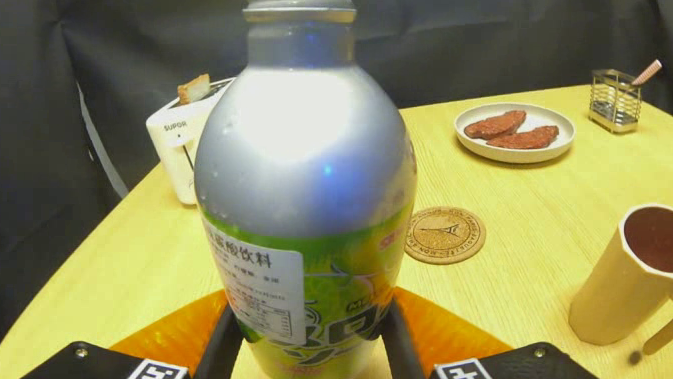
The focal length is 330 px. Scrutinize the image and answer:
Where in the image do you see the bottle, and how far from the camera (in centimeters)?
(305, 188), 7.1 centimeters

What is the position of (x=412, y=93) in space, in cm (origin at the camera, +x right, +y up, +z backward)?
(17.9, 25.0, -71.2)

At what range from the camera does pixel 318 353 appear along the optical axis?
0.360 feet

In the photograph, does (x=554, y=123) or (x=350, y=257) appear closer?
(x=350, y=257)

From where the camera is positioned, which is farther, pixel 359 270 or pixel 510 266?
pixel 510 266

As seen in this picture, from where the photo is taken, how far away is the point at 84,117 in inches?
26.58

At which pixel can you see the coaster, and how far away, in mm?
[445,234], 322 mm

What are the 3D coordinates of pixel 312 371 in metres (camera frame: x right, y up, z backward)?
(-0.009, -0.090, -0.120)

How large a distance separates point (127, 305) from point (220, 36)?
0.634m

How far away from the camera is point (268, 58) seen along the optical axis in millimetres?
74

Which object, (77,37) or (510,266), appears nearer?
(510,266)

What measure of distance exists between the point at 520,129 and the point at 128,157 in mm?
928

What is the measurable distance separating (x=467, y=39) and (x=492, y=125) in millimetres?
320

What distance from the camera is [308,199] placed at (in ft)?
0.234

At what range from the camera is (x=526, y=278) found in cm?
25.3

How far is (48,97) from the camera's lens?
539mm

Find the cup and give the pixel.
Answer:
(640, 273)

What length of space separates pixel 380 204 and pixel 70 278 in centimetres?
46.8

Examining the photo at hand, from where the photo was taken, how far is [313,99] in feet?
0.238

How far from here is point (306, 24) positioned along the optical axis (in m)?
0.068
